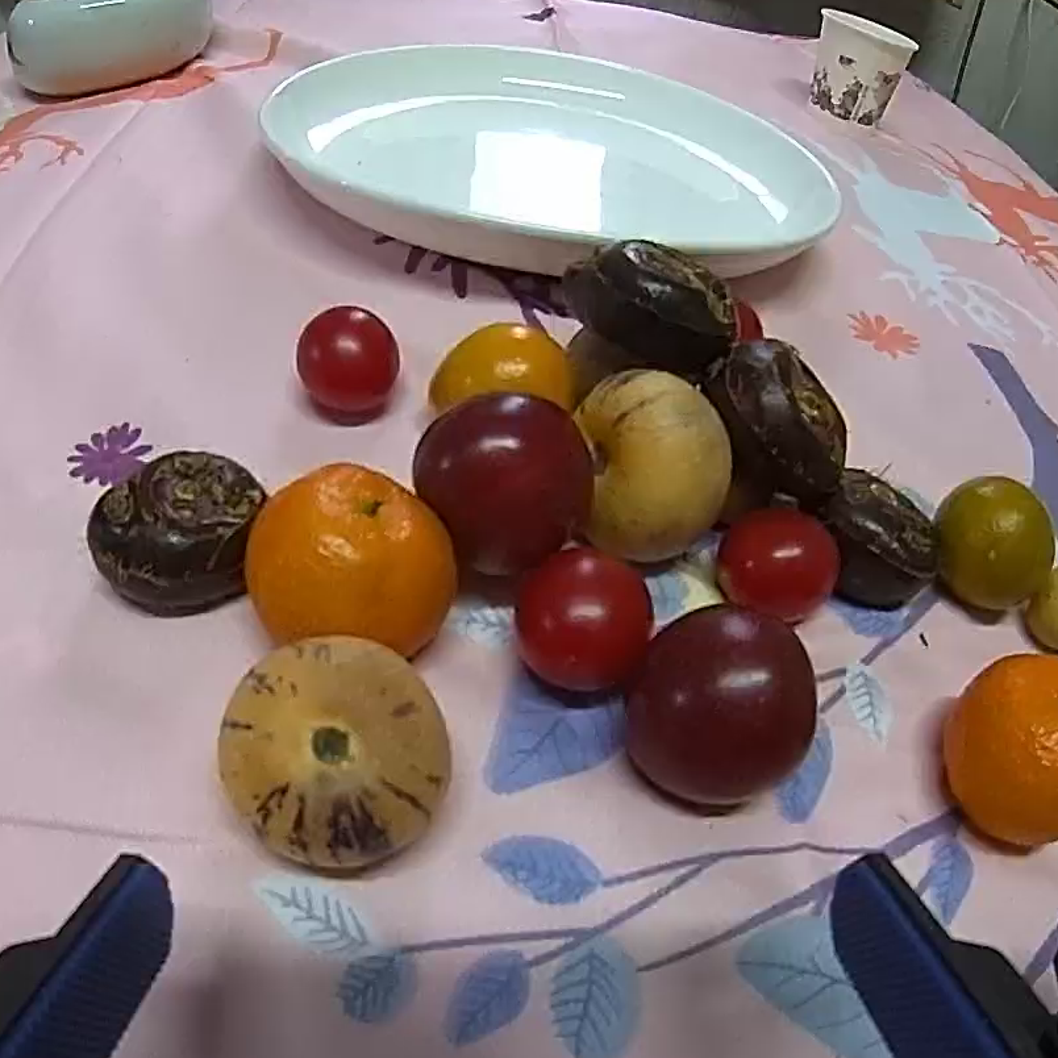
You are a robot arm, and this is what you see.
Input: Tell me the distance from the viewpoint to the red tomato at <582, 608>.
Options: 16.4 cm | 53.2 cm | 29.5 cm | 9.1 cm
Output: 16.4 cm
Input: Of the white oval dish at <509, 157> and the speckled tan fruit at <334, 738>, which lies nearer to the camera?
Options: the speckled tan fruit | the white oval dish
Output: the speckled tan fruit
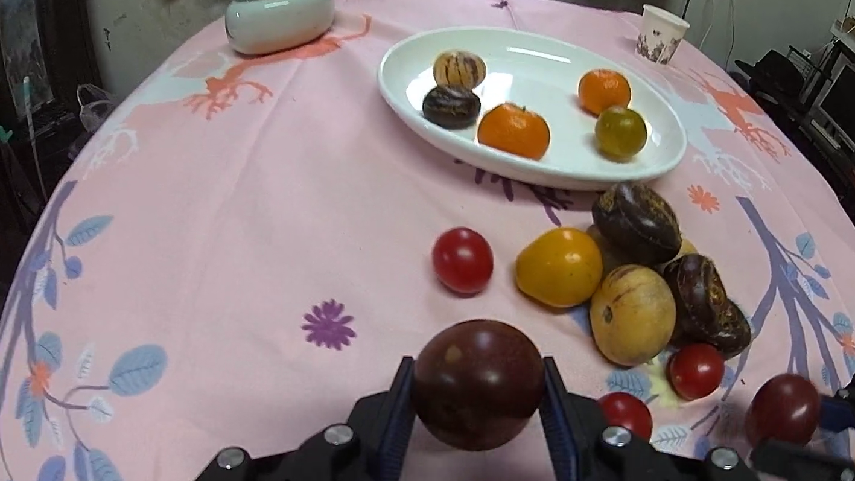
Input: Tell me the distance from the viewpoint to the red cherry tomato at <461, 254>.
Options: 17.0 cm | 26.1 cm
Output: 17.0 cm
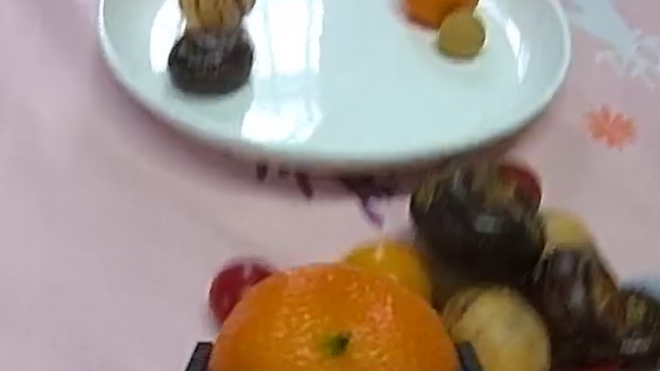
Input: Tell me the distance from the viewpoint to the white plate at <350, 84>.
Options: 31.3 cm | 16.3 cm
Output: 31.3 cm
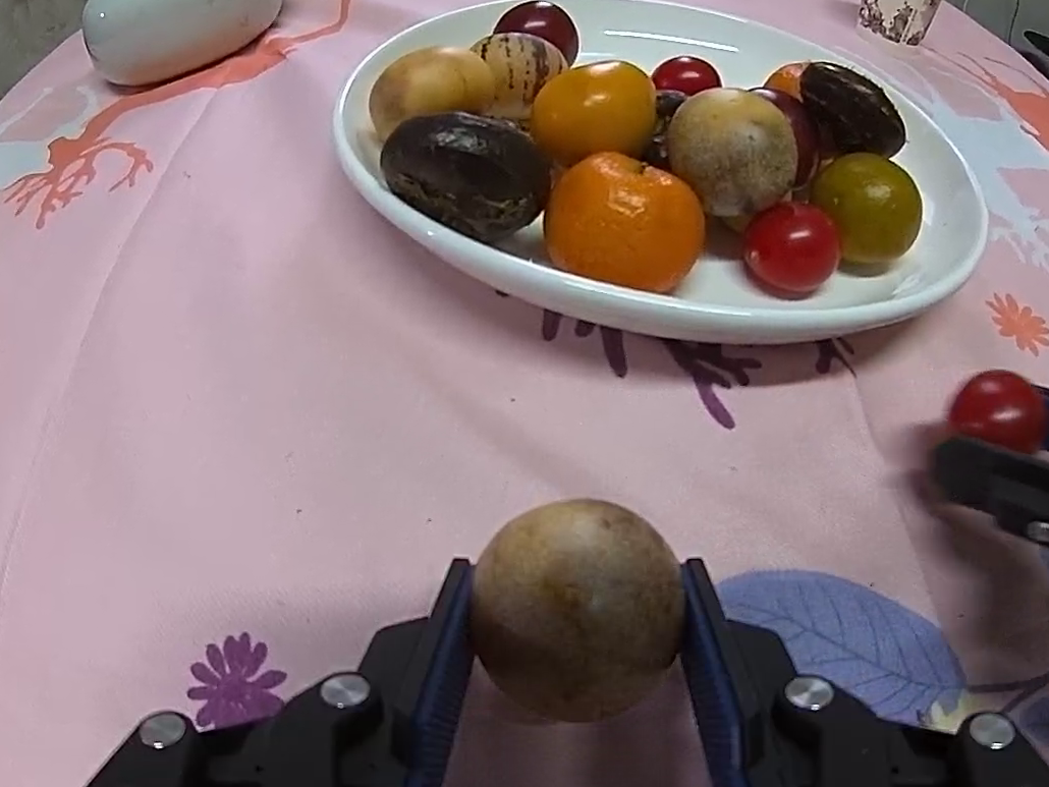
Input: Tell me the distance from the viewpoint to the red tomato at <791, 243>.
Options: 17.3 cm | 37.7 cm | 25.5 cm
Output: 17.3 cm
